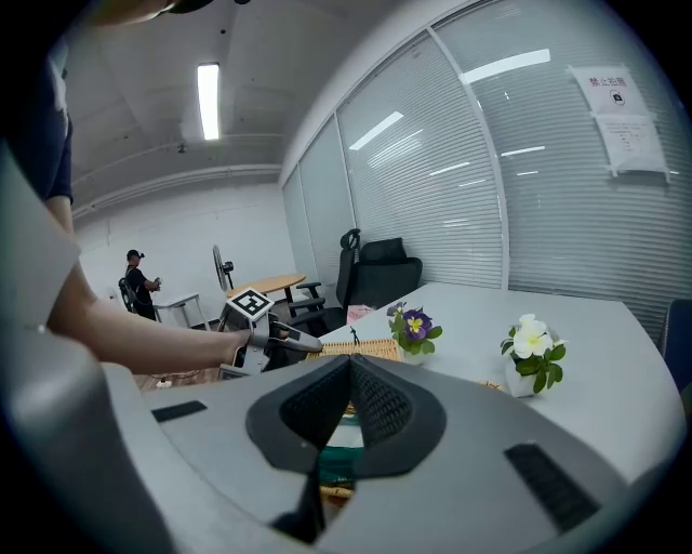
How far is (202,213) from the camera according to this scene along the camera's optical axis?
2327 millimetres

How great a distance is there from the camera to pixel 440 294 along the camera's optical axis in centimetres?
72.7

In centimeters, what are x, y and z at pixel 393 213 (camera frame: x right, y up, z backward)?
(29.8, 42.4, -107.4)

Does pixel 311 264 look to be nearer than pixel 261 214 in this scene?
Yes

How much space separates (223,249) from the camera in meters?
2.597

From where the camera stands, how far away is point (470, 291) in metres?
0.688

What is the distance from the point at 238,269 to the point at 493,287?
354.2 cm

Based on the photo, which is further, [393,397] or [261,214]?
[261,214]

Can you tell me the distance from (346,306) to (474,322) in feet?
2.933

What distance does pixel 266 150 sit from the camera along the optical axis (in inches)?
102.05

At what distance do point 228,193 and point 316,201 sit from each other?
2105 mm

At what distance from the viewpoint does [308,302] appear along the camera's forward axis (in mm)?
1063

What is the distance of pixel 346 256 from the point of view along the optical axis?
51.30 inches

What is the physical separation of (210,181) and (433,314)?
156.26 inches

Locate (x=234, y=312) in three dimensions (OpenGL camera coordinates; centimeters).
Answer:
(-19.9, -6.4, -24.2)

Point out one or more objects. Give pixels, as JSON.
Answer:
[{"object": "green pack", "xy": [337, 453]}, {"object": "raised lid", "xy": [358, 346]}]

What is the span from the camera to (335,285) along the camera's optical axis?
1.988 metres

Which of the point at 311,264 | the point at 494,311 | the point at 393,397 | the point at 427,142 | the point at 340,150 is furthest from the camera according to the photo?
the point at 311,264
